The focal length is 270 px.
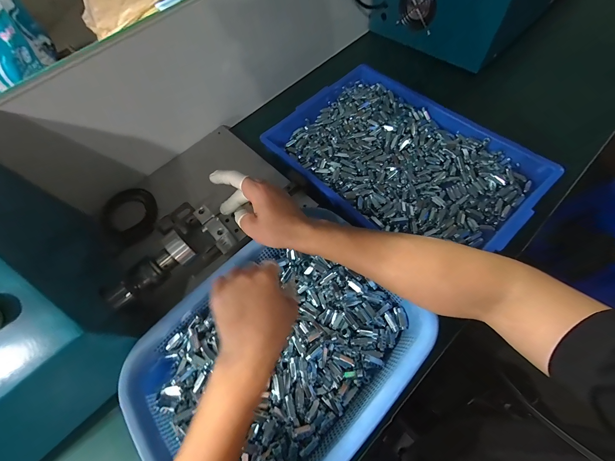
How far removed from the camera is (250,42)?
1.682 ft

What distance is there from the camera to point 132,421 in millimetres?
287

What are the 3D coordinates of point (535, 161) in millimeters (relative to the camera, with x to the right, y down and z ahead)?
(371, -112, 437)

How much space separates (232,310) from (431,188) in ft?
1.236

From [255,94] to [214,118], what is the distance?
0.345 ft

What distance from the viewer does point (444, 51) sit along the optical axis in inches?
23.43

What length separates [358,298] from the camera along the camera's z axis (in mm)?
374

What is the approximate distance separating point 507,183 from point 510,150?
6.0cm

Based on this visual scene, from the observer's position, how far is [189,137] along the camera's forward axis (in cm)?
54.1

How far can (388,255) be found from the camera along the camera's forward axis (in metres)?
0.288

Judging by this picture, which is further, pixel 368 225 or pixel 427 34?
pixel 427 34

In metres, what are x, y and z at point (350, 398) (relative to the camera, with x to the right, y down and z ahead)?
(0.054, 0.207, 0.332)

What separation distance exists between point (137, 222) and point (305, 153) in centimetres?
32.6

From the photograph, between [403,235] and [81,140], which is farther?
[81,140]

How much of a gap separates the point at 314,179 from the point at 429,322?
10.87 inches

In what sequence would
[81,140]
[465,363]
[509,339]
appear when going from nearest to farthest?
1. [509,339]
2. [465,363]
3. [81,140]

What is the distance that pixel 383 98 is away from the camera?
21.57 inches

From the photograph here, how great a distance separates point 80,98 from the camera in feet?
1.343

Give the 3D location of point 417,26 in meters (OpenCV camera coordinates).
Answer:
(0.240, -0.445, 0.586)

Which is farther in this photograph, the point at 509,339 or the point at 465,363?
the point at 465,363

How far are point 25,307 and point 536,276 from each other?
0.472 m

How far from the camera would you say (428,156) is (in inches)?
19.58

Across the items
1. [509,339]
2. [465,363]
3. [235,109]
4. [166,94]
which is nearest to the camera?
[509,339]
